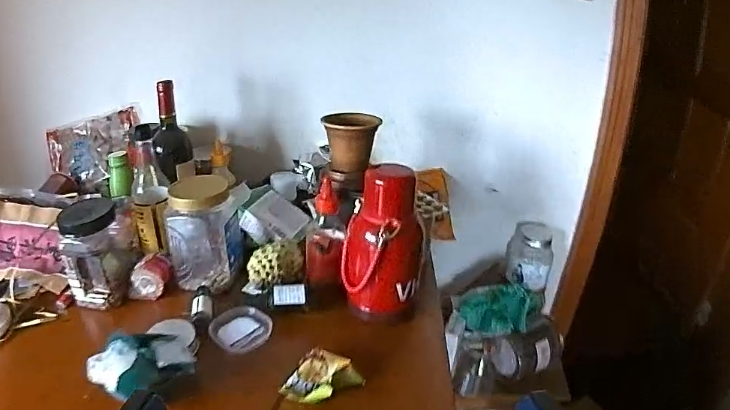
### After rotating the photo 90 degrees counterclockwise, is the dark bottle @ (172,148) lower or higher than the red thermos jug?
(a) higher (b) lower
b

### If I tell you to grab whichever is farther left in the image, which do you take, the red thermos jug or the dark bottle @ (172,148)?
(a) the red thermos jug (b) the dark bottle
b

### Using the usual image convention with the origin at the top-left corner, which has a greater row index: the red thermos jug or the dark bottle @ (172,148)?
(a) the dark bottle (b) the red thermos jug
b

